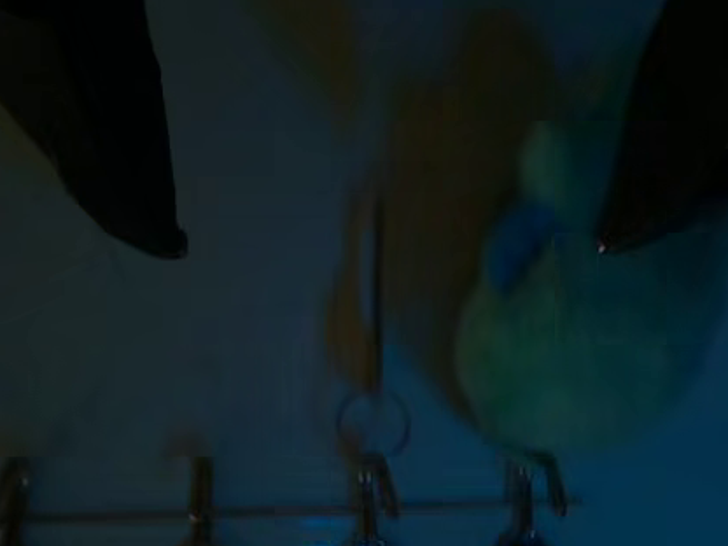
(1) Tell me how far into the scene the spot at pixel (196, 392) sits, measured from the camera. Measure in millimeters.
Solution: The depth is 181 millimeters.
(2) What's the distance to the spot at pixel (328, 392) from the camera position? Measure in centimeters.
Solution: Around 19.1 centimeters.
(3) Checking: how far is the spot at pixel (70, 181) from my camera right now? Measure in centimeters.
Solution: It's about 8.8 centimeters away.
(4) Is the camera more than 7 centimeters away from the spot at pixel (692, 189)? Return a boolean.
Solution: true
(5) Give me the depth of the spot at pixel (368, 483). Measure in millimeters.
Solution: Its depth is about 194 millimeters.
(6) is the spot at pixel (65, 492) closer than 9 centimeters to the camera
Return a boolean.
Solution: false
